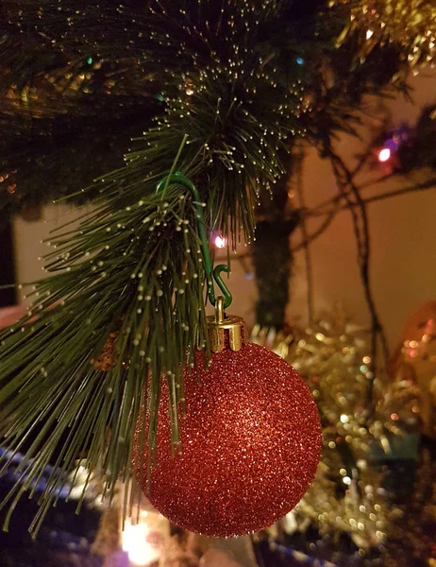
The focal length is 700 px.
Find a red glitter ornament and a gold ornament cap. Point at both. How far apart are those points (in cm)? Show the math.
Red glitter ornament: at (237, 445), depth ≈ 21.1 cm
Gold ornament cap: at (225, 329), depth ≈ 22.4 cm
Offset across the image ≈ 3.4 cm
Depth offset = 22.4 - 21.1 = 1.3 cm
Distance = √(offset across the image² + depth offset²) = √(3.4² + 1.3²) = 3.6 cm
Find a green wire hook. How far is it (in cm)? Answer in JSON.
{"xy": [203, 240], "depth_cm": 21.0}
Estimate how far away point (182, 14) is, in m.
0.26
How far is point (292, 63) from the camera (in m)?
0.26
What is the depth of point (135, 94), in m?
0.30
